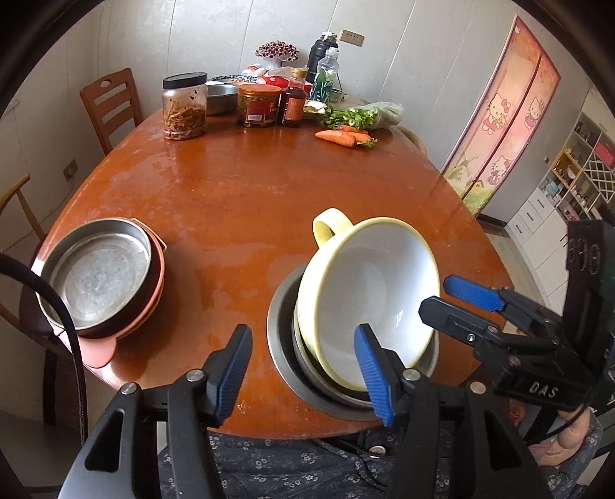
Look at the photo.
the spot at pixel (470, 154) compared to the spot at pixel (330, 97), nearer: spot at pixel (330, 97)
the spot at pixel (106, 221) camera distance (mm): 189
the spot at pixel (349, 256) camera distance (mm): 161
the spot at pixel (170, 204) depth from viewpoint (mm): 274
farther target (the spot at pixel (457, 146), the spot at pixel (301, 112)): spot at pixel (457, 146)
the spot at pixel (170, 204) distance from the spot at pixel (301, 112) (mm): 391
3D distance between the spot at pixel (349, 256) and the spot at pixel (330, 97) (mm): 733
